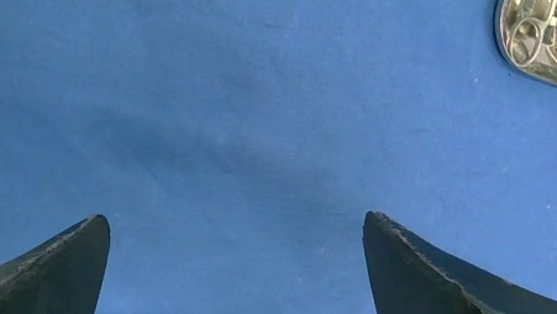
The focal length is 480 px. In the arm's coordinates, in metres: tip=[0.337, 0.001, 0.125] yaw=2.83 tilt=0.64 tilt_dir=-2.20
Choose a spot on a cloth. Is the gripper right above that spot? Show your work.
Cloth: pixel (243, 55)
Where the gripper would land: (199, 138)
Gap right in the image ~ 0.023 m
Gap up in the image ~ 0.042 m
Image right, in the arm's axes = (cos(yaw), sin(yaw)) = (cos(2.83), sin(2.83)) = (-0.952, 0.307)
Image up, in the arm's axes = (-sin(yaw), cos(yaw)) = (-0.307, -0.952)
Move = gap right * image right + gap up * image up = 0.023 * (-0.952, 0.307) + 0.042 * (-0.307, -0.952) = (-0.035, -0.033) m
New position = tip + move = (0.337, 0.001) + (-0.035, -0.033) = (0.302, -0.032) m
Length of the move = sqrt((-0.035)**2 + (-0.033)**2) = 0.048 m
Lined up (within 0.02 m)? 0.048 >= 0.02, so no
